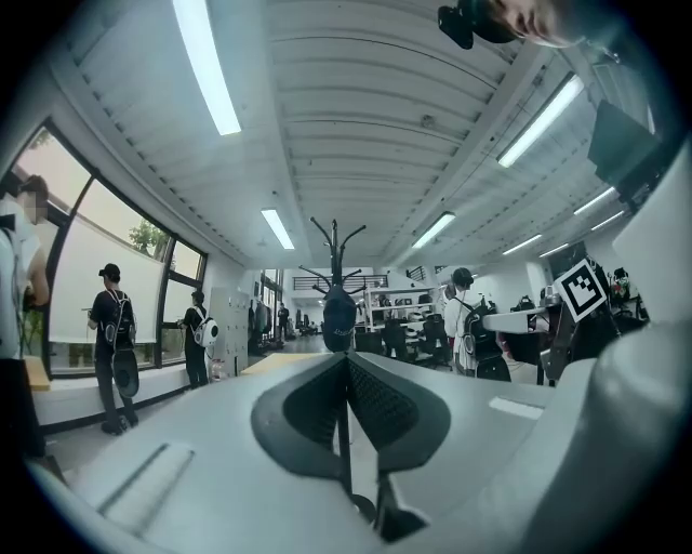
- Say the depth of point column 373, row 316.
- 366 centimetres
- Say the depth of point column 297, row 317.
- 473 centimetres
- Say the depth of point column 285, row 281.
- 466 centimetres
- Say the depth of point column 456, row 326.
- 129 centimetres
- Say the depth of point column 336, row 242.
- 81 centimetres
- Say the depth of point column 252, row 238.
- 309 centimetres
- Measure point column 456, row 326 to point column 252, row 238, straight line.
- 367 centimetres
- I want to know how far point column 441, row 208 is from the camera.
- 238 centimetres
